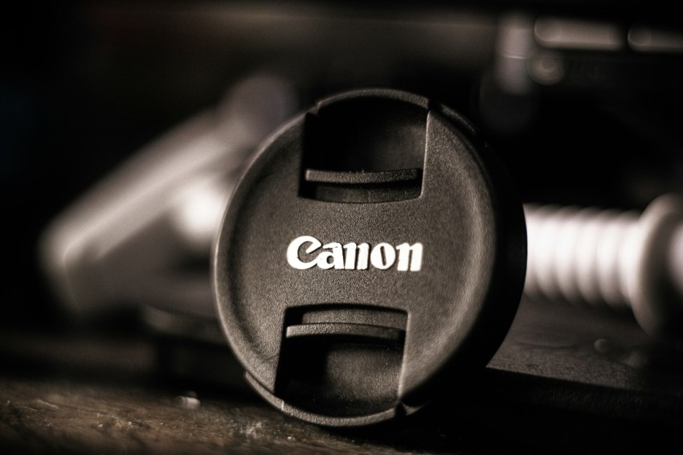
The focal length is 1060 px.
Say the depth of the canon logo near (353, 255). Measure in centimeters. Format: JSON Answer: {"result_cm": 19.2}
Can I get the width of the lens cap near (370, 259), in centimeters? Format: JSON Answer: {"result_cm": 6.3}
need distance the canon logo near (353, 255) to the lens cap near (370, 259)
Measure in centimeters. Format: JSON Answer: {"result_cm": 0.3}
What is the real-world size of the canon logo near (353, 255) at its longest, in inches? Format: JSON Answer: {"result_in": 1.0}
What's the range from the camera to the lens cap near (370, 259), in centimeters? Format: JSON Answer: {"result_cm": 19.1}
